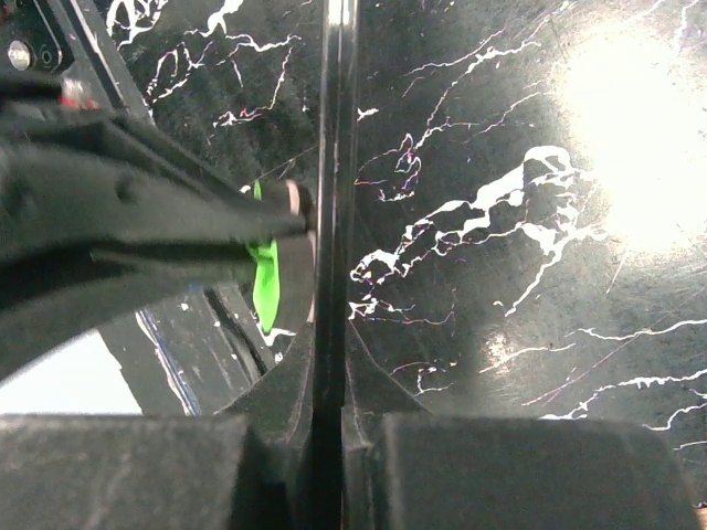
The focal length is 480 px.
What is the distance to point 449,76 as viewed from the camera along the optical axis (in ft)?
0.797

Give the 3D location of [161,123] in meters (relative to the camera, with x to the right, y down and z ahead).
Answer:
(-0.127, -0.094, 0.312)

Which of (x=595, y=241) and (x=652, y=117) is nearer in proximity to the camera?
(x=652, y=117)

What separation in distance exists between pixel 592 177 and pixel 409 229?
94 millimetres

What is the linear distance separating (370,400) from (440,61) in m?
0.206

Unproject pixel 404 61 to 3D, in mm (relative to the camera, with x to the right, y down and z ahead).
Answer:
(26, -105, 248)

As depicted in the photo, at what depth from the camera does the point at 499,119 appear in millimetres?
240

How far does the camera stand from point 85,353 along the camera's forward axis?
1.318 ft

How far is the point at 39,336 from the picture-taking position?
115 millimetres

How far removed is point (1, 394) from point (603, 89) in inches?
22.62

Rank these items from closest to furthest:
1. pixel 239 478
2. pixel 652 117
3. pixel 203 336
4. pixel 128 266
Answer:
pixel 239 478, pixel 128 266, pixel 652 117, pixel 203 336

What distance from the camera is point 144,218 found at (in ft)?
0.435

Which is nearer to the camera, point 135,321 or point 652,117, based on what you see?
point 652,117

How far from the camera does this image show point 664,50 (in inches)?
8.27

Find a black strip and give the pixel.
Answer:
[336, 166]

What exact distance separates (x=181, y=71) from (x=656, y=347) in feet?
1.020

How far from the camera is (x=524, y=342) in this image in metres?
0.266

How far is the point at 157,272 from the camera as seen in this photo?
145mm
